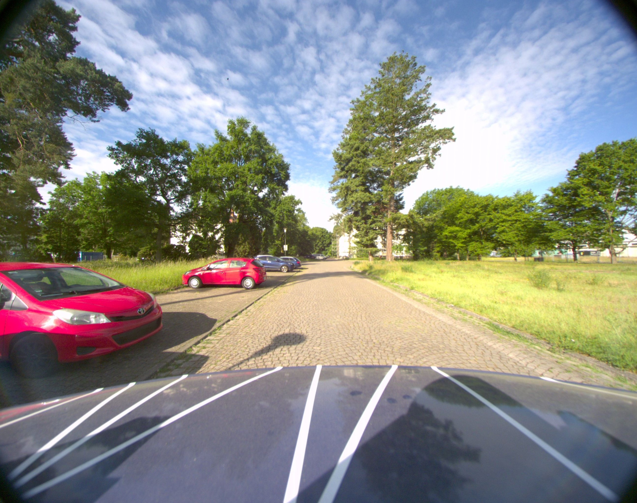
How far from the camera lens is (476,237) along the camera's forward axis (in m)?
35.0

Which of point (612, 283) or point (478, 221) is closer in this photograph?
point (612, 283)

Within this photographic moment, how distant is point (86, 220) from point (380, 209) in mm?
47489

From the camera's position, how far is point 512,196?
3065cm

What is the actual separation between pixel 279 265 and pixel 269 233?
22267mm

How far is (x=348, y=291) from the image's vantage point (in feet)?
31.9

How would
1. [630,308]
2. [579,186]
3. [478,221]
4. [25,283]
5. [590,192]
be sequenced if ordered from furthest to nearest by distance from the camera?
[478,221], [579,186], [590,192], [630,308], [25,283]

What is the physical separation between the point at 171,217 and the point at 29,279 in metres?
33.4

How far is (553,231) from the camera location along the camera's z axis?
24.3 m

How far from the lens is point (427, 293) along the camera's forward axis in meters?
8.66

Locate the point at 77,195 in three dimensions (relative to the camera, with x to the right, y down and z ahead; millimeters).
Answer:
(-42449, -10286, 39195)

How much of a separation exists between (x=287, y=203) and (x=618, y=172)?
38.5 metres

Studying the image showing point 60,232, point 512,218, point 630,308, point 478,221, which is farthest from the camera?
point 60,232

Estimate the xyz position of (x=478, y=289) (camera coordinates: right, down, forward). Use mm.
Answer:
(6540, 1472, 9236)

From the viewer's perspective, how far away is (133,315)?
371 cm

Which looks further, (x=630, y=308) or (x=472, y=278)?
(x=472, y=278)

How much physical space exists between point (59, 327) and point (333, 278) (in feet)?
41.6

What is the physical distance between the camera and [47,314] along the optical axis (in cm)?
308

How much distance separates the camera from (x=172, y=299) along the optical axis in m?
8.82

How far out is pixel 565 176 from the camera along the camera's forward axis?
930 inches

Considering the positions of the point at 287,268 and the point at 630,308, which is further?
the point at 287,268

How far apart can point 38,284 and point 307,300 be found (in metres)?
6.33

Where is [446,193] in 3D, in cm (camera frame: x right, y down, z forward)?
(3069, -1454, 5405)
